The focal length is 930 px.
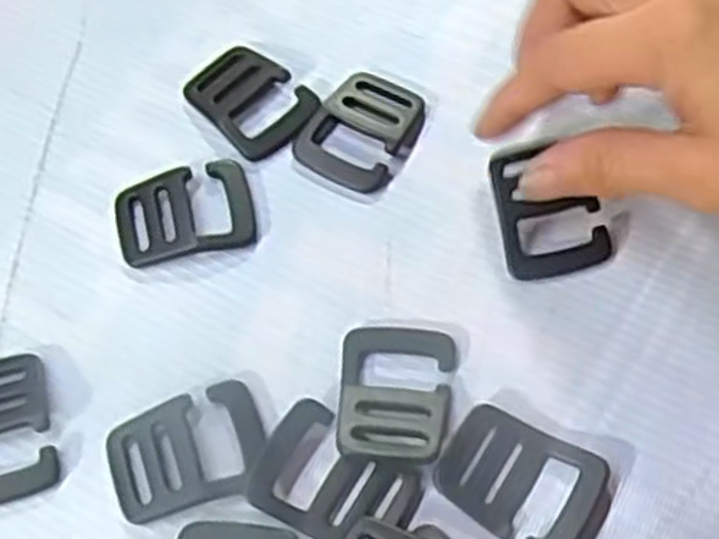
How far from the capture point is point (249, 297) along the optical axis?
290 millimetres

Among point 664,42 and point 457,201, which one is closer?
point 664,42

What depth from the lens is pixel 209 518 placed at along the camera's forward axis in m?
0.259

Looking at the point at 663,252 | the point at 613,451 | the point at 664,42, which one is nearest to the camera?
the point at 664,42

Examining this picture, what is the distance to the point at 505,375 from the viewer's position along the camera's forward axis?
273 mm

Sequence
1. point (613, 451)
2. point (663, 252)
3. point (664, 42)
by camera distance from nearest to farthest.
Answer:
point (664, 42), point (613, 451), point (663, 252)

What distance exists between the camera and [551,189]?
27.6 centimetres

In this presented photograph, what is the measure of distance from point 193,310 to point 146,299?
16 millimetres

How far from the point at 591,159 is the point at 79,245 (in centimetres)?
16.1

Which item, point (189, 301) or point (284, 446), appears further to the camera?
point (189, 301)

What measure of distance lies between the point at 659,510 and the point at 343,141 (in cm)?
15.2

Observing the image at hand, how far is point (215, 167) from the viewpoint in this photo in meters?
0.308

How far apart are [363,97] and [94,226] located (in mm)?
99

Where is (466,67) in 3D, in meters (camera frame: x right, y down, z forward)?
(0.037, -0.071, 0.325)

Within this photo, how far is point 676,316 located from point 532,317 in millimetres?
44

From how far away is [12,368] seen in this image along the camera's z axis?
281 millimetres

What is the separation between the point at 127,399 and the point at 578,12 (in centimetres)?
17.3

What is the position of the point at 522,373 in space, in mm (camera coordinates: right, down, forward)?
(48, 31, 273)

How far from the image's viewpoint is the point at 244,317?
28.7 centimetres

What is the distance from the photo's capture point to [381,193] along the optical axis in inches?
11.99

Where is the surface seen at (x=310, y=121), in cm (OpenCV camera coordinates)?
(-1.6, -5.0, 31.6)

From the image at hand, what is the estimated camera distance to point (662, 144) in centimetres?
24.9

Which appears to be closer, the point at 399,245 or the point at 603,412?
the point at 603,412
